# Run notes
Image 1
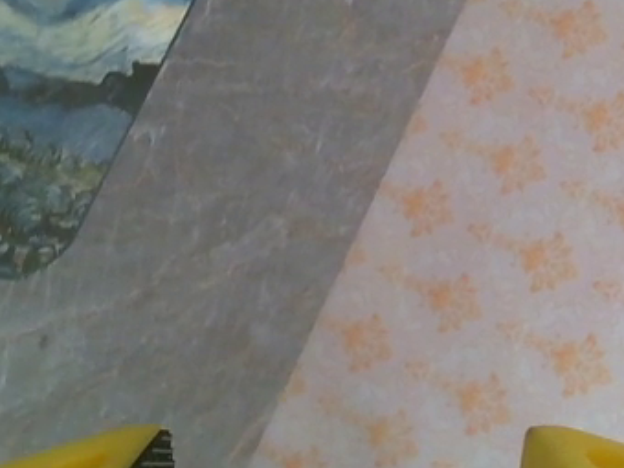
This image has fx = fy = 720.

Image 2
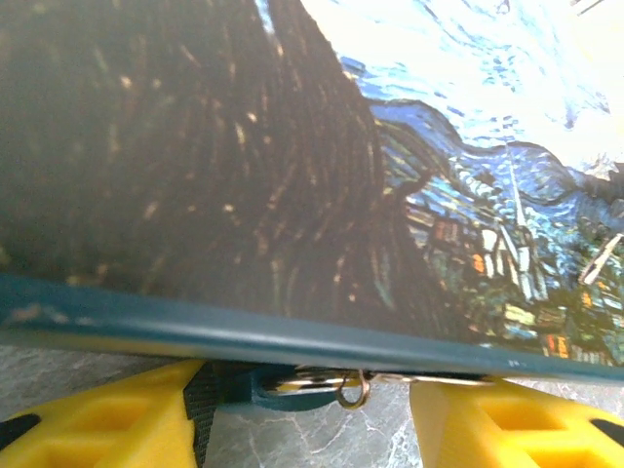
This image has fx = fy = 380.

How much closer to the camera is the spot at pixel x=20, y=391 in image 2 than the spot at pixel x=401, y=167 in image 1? 0.629 meters
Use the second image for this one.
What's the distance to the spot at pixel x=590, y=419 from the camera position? 0.063 meters
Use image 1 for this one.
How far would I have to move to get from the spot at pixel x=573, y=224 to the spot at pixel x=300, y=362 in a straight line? 0.291 meters
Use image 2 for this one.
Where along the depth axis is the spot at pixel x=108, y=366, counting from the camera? 0.089 meters
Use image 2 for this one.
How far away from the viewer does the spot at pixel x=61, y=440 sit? 0.058 meters
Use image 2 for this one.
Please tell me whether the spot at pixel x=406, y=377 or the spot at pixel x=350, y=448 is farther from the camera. the spot at pixel x=350, y=448
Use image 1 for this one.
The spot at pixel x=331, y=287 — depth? 0.651 meters
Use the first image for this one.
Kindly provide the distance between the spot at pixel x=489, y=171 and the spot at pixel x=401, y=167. 0.086 meters
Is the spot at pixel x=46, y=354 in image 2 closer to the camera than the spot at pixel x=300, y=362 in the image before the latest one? yep
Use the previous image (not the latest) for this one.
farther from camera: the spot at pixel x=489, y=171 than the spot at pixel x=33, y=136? yep
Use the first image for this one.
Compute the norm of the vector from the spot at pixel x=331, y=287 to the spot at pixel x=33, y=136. 0.499 meters
